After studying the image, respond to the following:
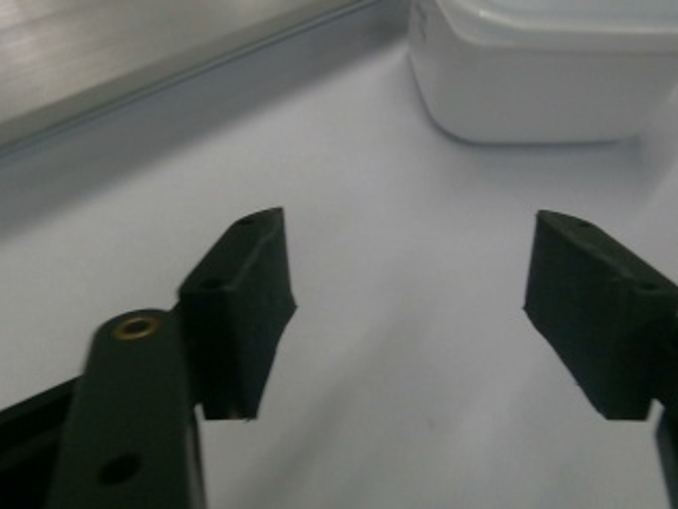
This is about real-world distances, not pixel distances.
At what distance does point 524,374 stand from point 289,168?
5.02 inches

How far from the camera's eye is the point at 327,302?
6.51 inches

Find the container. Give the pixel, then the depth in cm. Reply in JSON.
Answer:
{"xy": [554, 68], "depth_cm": 17.9}

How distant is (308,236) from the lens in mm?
183

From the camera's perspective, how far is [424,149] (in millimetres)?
217

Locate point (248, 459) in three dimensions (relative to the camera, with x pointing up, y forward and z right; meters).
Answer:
(-0.058, 0.134, -0.025)

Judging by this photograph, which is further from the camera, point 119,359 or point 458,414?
point 458,414

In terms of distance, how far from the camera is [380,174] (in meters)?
0.205

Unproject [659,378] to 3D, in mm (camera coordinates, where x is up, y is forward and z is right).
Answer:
(-21, 73, 54)

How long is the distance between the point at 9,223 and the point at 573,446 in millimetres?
213

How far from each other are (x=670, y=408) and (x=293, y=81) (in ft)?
0.736

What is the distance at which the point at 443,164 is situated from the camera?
8.33 inches

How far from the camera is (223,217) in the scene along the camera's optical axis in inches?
7.39

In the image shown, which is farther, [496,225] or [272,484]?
[496,225]

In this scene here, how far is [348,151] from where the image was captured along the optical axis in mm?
214

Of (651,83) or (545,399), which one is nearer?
(545,399)

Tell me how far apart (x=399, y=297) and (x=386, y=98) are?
0.121m

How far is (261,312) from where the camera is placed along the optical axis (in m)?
0.089
